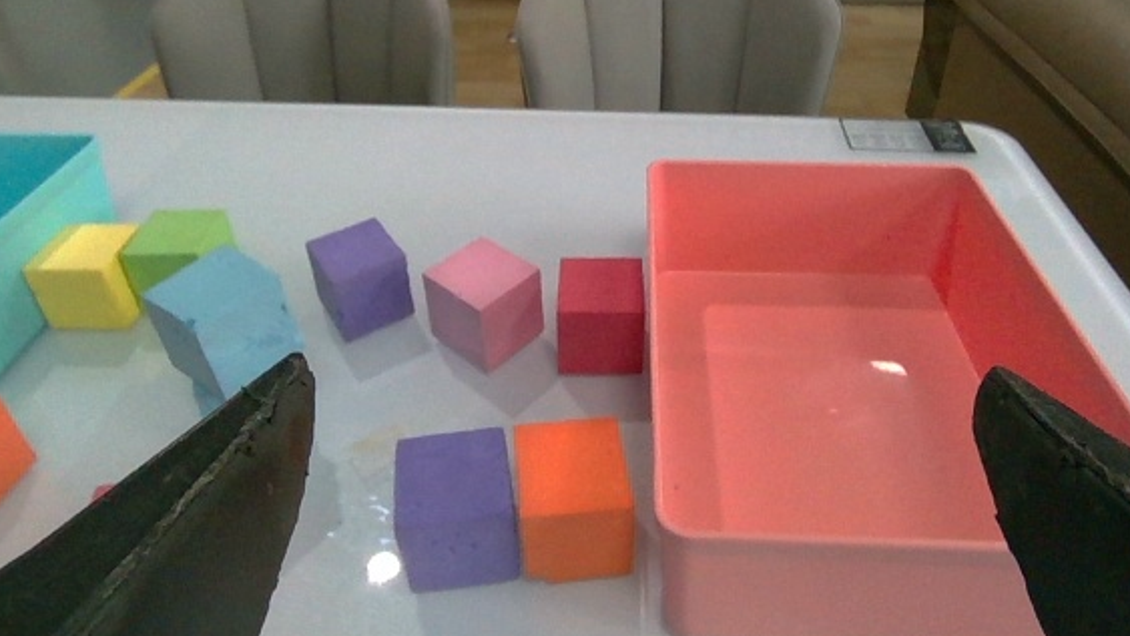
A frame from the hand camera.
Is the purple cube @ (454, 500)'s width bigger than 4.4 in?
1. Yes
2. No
2
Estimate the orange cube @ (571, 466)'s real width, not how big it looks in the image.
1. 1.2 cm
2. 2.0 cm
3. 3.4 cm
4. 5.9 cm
4
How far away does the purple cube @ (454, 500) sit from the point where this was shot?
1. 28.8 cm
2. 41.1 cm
2
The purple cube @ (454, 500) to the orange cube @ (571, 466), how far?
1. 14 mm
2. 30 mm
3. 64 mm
3
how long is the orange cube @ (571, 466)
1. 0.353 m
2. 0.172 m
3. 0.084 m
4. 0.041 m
3
